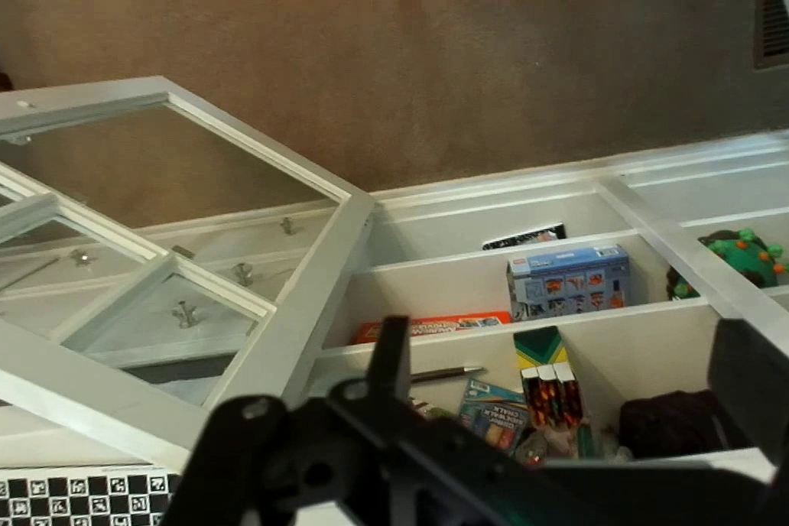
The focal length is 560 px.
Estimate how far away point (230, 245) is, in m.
1.109
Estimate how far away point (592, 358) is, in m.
0.726
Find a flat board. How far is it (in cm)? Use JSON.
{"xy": [58, 504], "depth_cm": 56.8}
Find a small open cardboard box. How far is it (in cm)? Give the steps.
Pixel: (540, 353)
Endpoints: (536, 329), (560, 427)
Size in pixels = √((560 - 536)² + (427 - 329)²) = 101 px
Real size ≈ 12.2 cm
Distance from the camera = focal length · real size / size in pixels = 560 · 12.2 / 101 = 67.6 cm
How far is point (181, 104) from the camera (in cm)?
111.6
